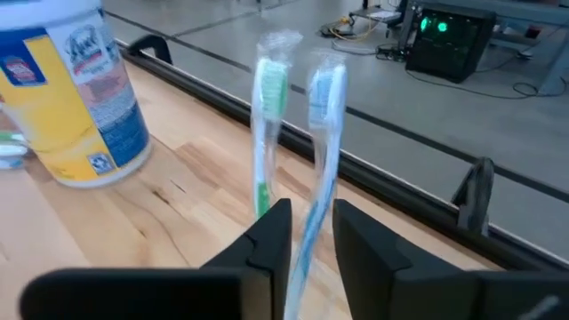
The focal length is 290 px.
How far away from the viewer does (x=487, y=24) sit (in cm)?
221.1

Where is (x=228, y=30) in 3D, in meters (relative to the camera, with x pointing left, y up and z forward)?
(0.637, 1.500, 3.310)

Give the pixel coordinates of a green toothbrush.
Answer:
(268, 132)

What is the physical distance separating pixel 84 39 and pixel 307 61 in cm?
262.1

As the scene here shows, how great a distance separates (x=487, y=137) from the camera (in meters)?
1.848

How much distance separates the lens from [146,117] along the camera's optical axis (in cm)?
41.2

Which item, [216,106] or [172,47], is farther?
[172,47]

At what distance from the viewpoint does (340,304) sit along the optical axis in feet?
0.722

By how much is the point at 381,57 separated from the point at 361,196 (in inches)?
112.60

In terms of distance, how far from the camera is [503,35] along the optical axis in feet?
8.952

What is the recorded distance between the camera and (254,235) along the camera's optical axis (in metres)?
0.075

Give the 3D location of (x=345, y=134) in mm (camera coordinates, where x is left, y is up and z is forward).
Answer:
(-388, 169, 1843)

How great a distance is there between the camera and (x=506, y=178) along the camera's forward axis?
61.53 inches

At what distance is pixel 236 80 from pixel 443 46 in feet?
5.763

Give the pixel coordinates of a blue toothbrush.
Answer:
(323,132)

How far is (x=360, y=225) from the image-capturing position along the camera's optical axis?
0.081 metres

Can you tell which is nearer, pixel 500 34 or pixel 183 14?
pixel 500 34

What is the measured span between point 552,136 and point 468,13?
1.089m
